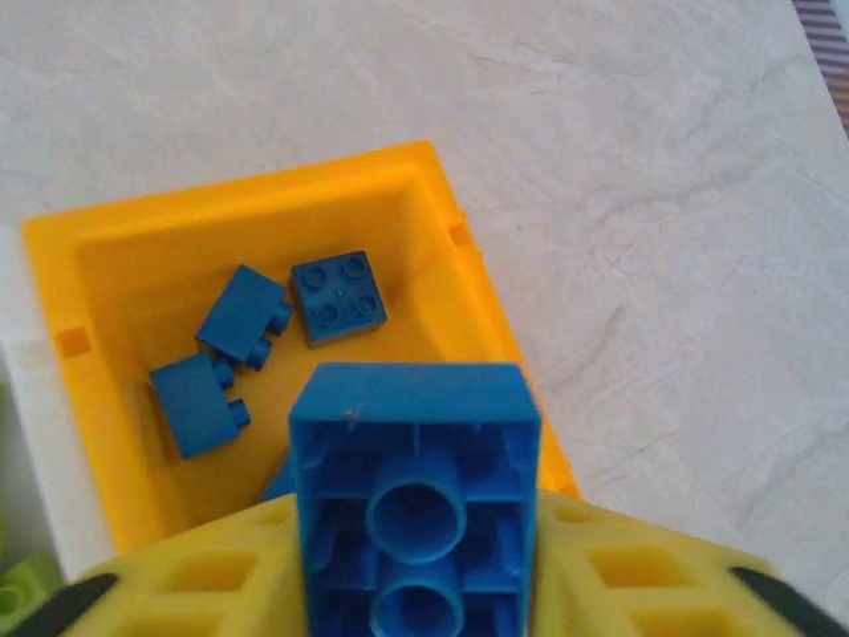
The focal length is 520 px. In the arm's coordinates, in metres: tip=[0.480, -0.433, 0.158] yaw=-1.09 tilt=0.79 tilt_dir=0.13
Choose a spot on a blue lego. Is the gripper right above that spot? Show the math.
Blue lego: at (414, 457)
Going straight down, the gripper lands at: (421, 517)
Gap right in the picture ~ -0.009 m
Gap up in the picture ~ 0.010 m
Picture right, in the arm's axes = (cos(yaw), sin(yaw)) = (cos(-1.09), sin(-1.09)) = (0.462, -0.887)
Picture up, in the arm's axes = (-sin(yaw), cos(yaw)) = (0.887, 0.462)
Move = gap right * picture right + gap up * picture up = -0.009 * (0.462, -0.887) + 0.010 * (0.887, 0.462) = (0.005, 0.013) m
Target = tip + move = (0.480, -0.433) + (0.005, 0.013) = (0.485, -0.420) m
Length of the move = sqrt(0.005**2 + 0.013**2) = 0.014 m
Lined up (within 0.02 m)? 0.014 < 0.02, so yes
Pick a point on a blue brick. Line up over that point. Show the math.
Blue brick: at (337, 292)
Going straight down, the gripper lands at: (421, 517)
Gap right in the picture ~ 0.002 m
Gap up in the picture ~ 0.075 m
Picture right, in the arm's axes = (cos(yaw), sin(yaw)) = (cos(-1.09), sin(-1.09)) = (0.462, -0.887)
Picture up, in the arm's axes = (-sin(yaw), cos(yaw)) = (0.887, 0.462)
Move = gap right * picture right + gap up * picture up = 0.002 * (0.462, -0.887) + 0.075 * (0.887, 0.462) = (0.067, 0.033) m
Target = tip + move = (0.480, -0.433) + (0.067, 0.033) = (0.547, -0.400) m
Length of the move = sqrt(0.067**2 + 0.033**2) = 0.075 m
Lined up already (within 0.02 m)? 0.075 >= 0.02, so no
